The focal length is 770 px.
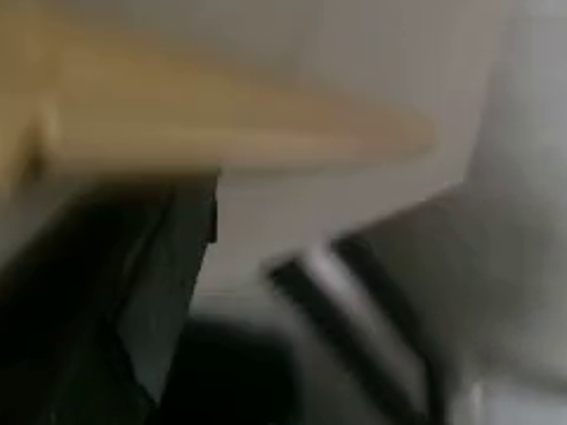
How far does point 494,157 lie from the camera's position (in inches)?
29.13

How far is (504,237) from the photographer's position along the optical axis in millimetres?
744

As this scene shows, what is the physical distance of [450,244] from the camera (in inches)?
30.10

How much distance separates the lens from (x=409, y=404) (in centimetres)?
53.3
